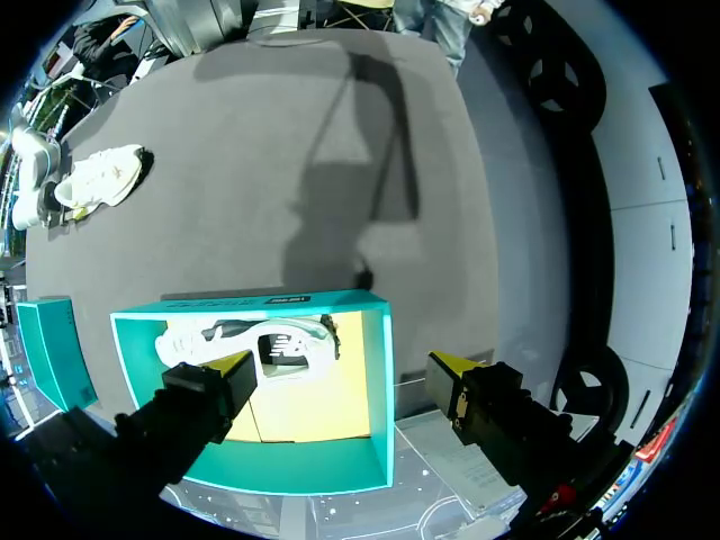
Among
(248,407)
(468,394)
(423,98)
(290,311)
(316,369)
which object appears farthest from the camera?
(423,98)

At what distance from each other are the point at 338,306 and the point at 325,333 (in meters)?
0.073

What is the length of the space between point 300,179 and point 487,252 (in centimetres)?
36.6

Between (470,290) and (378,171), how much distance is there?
27.1cm

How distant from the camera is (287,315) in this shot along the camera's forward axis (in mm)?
223

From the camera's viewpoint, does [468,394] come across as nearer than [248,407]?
Yes

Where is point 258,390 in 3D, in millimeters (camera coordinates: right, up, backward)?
(-162, -210, -350)

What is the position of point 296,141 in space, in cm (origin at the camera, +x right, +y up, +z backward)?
(-9.4, 21.8, -35.7)

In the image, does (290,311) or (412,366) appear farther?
(412,366)

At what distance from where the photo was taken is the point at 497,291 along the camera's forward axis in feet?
1.354

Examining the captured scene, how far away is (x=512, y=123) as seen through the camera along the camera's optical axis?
1.220m

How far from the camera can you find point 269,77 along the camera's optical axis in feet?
1.124

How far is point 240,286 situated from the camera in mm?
351

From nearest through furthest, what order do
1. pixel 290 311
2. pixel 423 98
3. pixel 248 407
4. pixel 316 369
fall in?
pixel 290 311
pixel 316 369
pixel 248 407
pixel 423 98

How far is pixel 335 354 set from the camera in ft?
0.984

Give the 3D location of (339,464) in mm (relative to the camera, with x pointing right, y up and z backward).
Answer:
(-21, -327, -301)

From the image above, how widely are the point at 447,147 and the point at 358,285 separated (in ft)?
1.029

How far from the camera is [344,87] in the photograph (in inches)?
14.31

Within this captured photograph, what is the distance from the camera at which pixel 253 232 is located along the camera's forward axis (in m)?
0.352

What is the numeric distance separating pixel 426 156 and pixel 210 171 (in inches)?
15.27

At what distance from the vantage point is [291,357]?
312 millimetres

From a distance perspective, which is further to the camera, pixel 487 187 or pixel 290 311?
pixel 487 187

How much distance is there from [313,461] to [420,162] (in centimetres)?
56.1
